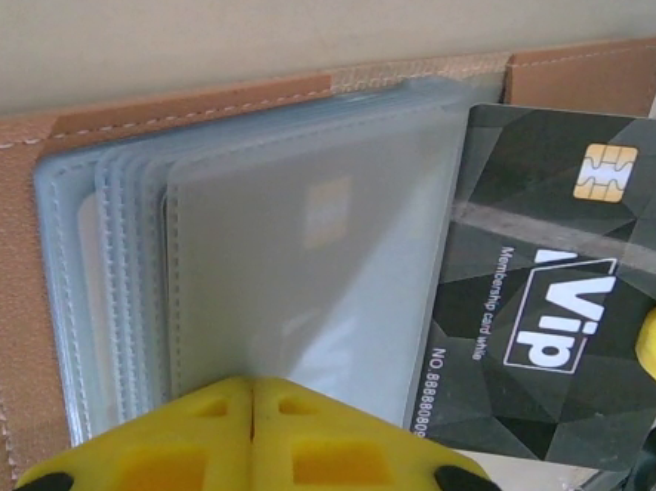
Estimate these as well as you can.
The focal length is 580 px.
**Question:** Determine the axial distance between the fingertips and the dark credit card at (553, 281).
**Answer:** around 0.025 m

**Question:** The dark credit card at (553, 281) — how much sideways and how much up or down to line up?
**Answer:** right 0.058 m; up 0.008 m

